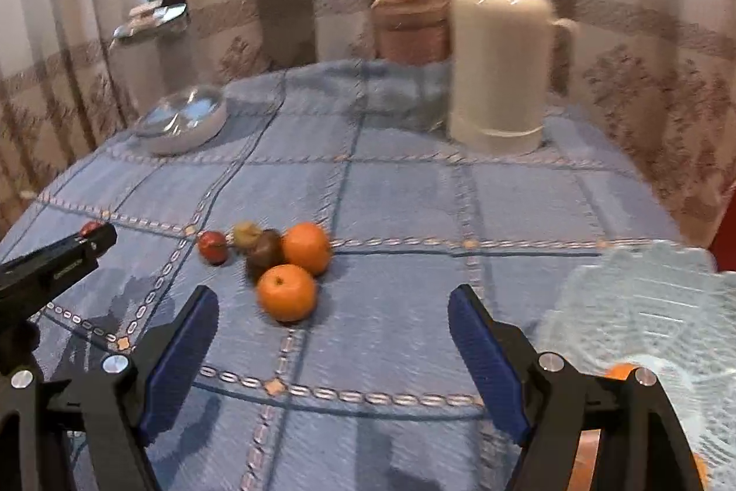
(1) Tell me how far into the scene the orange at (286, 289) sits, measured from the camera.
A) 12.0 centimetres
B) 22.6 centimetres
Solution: B) 22.6 centimetres
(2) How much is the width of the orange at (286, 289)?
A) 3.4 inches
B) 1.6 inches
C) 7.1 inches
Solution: B) 1.6 inches
